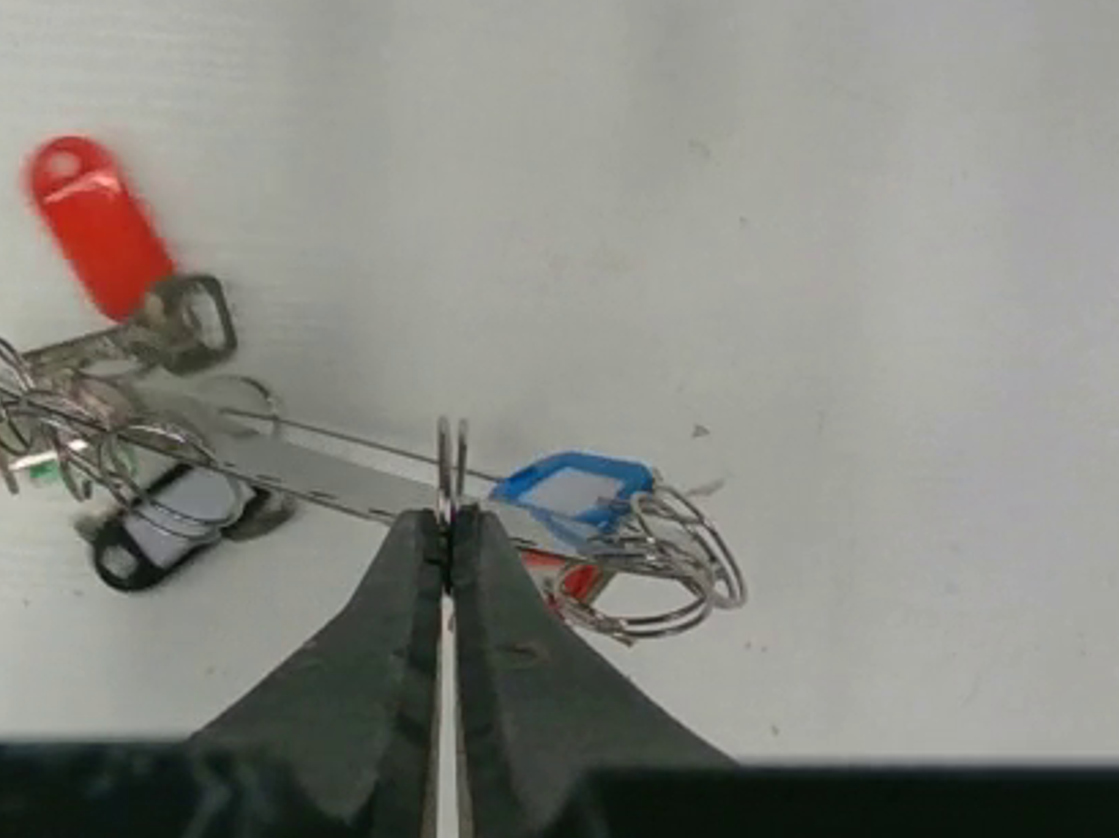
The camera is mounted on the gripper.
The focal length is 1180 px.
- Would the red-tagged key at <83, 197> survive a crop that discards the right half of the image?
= yes
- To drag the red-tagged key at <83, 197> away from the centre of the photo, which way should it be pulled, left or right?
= left
